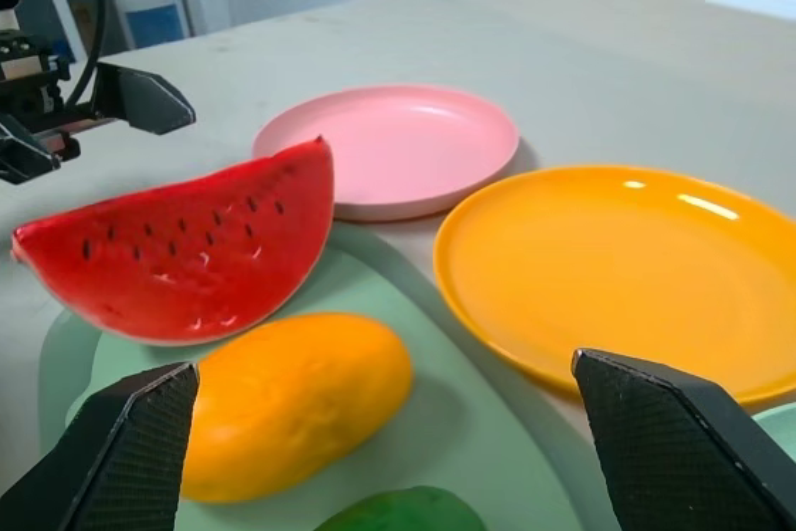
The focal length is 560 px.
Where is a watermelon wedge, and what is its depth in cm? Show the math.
Position in the image: (182, 263)
Opposite edges: (59, 299), (330, 220)
Size in pixels = sqrt((330 - 59)^2 + (299 - 220)^2) = 282 px
Real size: about 13.2 cm
Depth = focal length * real size / size in pixels = 560 * 13.2 / 282 = 26.2 cm
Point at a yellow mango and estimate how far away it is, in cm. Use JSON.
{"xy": [295, 391], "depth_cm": 19.0}
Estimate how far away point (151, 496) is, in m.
0.08
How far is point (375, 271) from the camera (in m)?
0.32
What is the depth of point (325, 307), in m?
0.31
